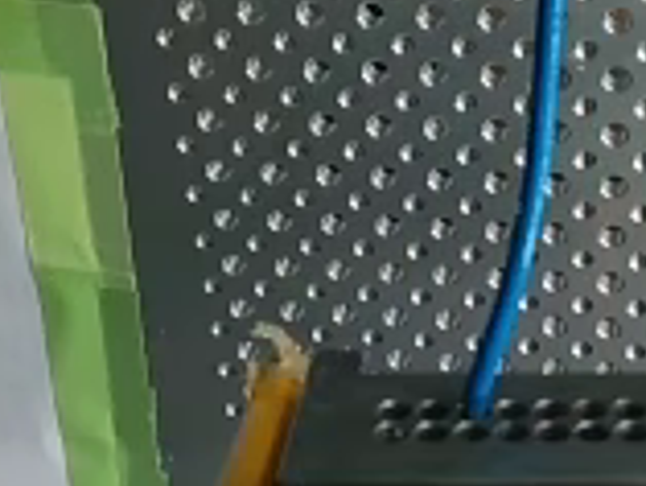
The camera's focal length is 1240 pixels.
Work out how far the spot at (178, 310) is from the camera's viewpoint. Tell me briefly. The range from the camera to the spot at (178, 310) is 0.488 m.
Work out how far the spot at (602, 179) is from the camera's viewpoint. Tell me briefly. The range from the camera to the spot at (602, 179) is 0.414 m.
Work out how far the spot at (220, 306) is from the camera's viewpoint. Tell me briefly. The range from the camera to the spot at (220, 306) is 0.483 m.
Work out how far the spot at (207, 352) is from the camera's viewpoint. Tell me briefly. The range from the camera to the spot at (207, 352) is 0.496 m.
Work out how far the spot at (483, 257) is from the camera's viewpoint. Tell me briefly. The range from the camera to the spot at (483, 257) is 0.442 m.
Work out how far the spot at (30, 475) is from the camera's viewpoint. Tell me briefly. The range from the camera to the spot at (30, 475) is 0.560 m.
